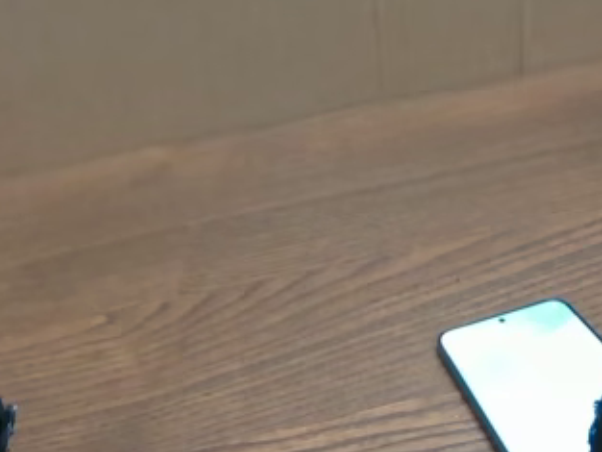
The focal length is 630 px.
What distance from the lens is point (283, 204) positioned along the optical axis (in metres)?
0.486

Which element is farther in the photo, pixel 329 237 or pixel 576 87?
pixel 576 87

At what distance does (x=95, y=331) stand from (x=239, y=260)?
0.338 ft

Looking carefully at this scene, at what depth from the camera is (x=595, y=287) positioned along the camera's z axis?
0.356 meters

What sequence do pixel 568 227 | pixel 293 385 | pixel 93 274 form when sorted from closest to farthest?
pixel 293 385
pixel 568 227
pixel 93 274

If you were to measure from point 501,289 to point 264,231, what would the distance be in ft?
0.569

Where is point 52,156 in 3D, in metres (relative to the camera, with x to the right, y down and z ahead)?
(-0.244, -0.069, 0.613)

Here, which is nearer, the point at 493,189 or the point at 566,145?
the point at 493,189

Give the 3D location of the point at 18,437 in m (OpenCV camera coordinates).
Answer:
(-0.146, 0.109, 0.329)

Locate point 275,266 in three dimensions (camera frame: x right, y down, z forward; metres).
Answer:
(-0.016, 0.026, 0.419)

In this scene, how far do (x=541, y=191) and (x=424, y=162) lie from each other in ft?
0.326

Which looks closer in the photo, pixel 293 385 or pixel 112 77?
pixel 293 385

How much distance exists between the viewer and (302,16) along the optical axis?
578mm

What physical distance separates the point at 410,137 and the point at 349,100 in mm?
101

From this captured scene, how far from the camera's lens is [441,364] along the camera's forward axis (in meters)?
0.326

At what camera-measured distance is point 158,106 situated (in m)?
0.602

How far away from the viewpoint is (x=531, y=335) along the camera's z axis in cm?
32.0

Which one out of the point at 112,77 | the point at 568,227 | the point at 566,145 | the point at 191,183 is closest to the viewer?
the point at 568,227

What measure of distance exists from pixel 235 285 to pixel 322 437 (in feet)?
0.447

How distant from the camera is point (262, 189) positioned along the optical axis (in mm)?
513

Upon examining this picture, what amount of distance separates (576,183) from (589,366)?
188mm

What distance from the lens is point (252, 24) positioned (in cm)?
57.5

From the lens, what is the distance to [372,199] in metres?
0.472
